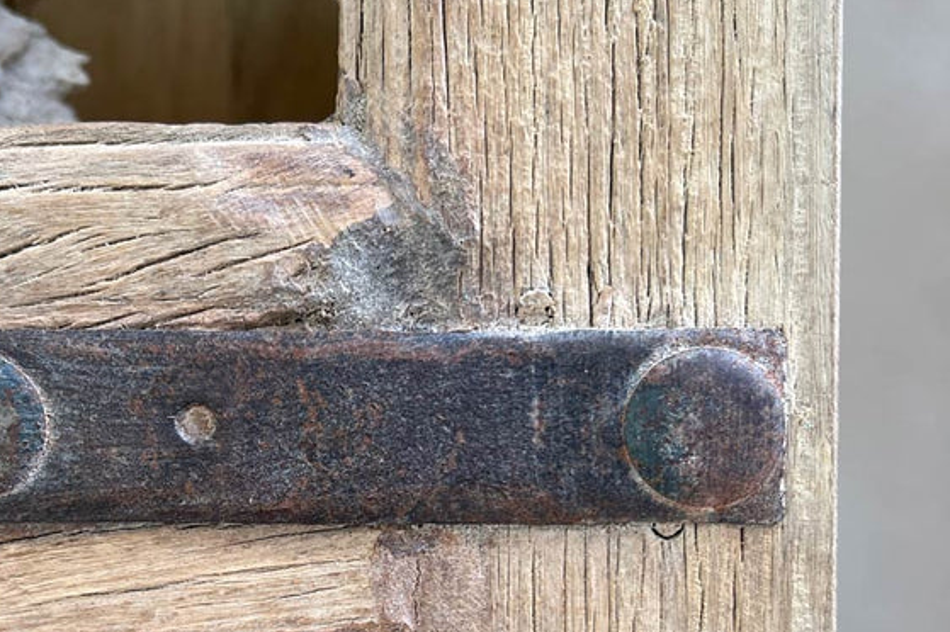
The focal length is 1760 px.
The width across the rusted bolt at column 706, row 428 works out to 2.1 centimetres.
